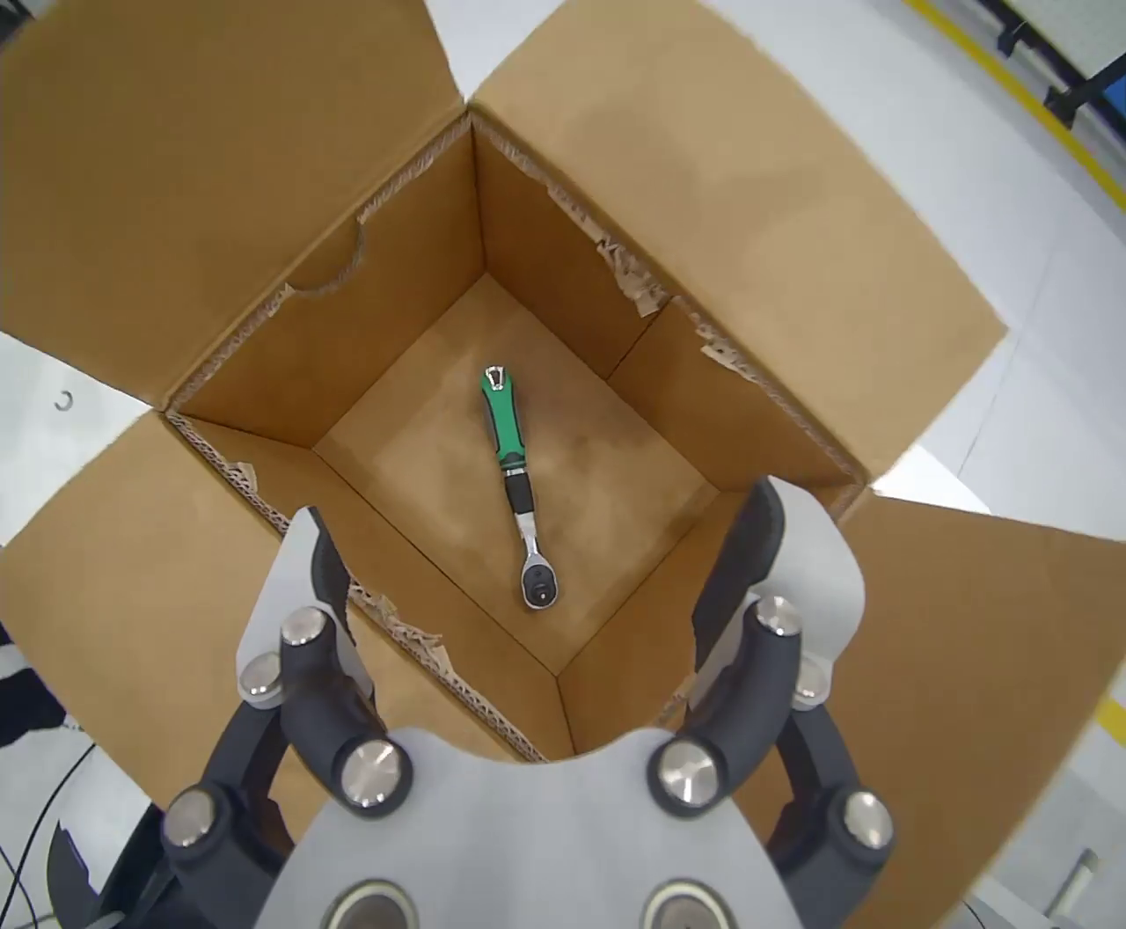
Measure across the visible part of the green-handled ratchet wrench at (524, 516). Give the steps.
Actual span ≈ 20.3 cm
Endpoints: (492, 366), (544, 608)
Span in the image = √((544 − 492)² + (608 − 366)²) = 248 px
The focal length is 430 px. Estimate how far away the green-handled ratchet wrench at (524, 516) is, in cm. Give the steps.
Distance from the camera = focal length × actual span ÷ span in the image = 430 × 20.3 ÷ 248 = 35.2 cm
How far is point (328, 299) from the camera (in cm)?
25.3
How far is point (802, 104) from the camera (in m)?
0.229
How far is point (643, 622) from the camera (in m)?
0.320
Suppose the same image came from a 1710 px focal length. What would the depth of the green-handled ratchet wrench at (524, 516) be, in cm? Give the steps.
Distance from the camera = focal length × actual span ÷ span in the image = 1710 × 20.3 ÷ 248 = 140.0 cm
